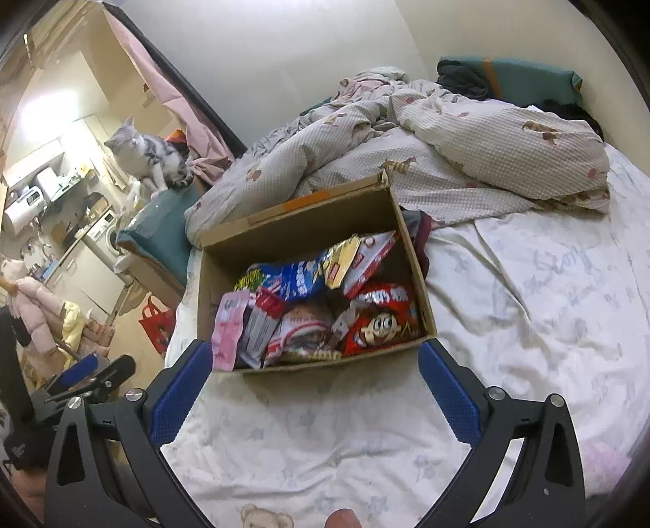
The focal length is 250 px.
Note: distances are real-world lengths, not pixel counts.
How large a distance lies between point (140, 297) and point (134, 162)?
1.798m

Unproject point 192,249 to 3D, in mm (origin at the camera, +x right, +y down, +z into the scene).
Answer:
(-390, -65, 730)

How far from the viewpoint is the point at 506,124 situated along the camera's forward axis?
0.278m

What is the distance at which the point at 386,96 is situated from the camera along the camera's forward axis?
2.297 ft

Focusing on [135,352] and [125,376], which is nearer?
[125,376]

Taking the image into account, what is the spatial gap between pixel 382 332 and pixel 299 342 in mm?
101

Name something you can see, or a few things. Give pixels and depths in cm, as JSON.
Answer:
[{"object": "snack-filled cardboard box", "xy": [300, 232], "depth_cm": 34.4}]

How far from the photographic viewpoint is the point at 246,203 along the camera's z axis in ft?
1.763

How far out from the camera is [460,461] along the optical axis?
16.1 cm

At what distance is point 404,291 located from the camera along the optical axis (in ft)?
0.930

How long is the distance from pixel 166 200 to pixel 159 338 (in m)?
0.662

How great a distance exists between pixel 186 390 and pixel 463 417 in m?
0.104

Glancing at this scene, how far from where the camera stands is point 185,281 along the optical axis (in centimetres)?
66.2

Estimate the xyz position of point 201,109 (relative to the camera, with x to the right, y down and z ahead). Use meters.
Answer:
(-0.592, -0.841, 1.011)

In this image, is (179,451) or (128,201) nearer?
(179,451)

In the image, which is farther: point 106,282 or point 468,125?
point 106,282

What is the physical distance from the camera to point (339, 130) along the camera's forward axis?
1.784 ft

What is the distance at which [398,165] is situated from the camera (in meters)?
0.477
